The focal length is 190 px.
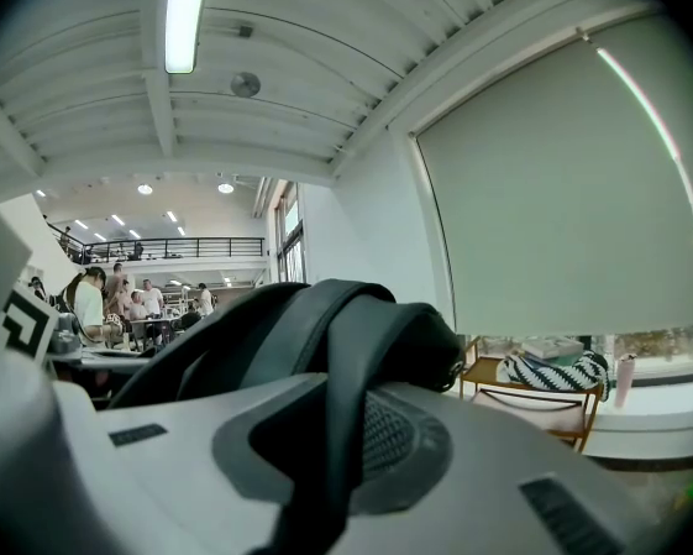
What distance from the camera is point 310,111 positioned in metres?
1.437

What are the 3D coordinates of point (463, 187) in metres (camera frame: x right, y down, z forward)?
(0.889, -0.678, 1.215)

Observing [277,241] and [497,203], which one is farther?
[277,241]

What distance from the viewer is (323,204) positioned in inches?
105.49

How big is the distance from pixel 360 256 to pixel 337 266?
475 mm

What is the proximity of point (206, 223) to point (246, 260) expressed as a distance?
1.902 meters

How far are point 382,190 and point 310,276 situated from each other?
194.5cm

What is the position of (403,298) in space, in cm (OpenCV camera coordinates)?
(47.3, 17.3, 151.4)

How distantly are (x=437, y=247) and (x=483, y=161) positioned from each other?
2.405 ft

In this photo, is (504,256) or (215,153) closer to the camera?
(504,256)

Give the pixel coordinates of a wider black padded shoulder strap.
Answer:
(350, 362)

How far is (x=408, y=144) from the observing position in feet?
4.692

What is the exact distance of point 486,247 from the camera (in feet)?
3.690

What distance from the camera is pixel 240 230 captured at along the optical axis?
19.284 ft

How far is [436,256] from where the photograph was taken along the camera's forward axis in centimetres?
131.8

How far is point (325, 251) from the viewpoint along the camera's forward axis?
8.756ft

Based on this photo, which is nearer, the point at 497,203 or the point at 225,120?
the point at 497,203

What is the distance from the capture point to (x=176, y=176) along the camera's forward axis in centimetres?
451.6
